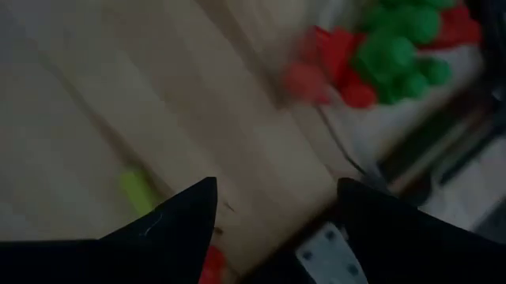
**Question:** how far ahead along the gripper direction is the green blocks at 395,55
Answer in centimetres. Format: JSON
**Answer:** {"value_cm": 10.5}

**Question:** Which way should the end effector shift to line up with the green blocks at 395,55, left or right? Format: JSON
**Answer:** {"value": "right"}

